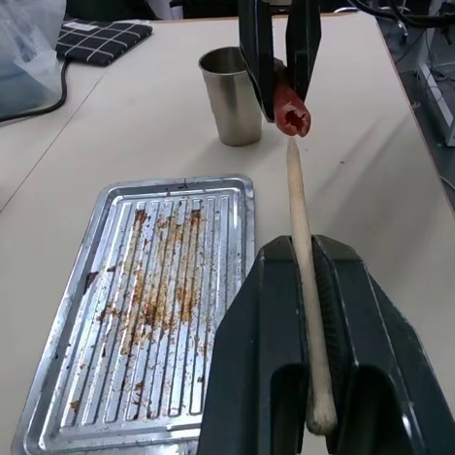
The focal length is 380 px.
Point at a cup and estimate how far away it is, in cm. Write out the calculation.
Location: (231, 93)
Edge pixels: (219, 49), (246, 145)
Apparent size = √((246 - 219)² + (145 - 49)²) = 100 px
True size ≈ 9.8 cm
Distance = focal length × true size / apparent size = 380 × 9.8 / 100 = 37.2 cm
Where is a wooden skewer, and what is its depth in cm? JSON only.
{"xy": [301, 244], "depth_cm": 9.0}
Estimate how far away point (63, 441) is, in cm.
20.7
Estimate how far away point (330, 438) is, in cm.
6.7
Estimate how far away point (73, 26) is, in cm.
66.7
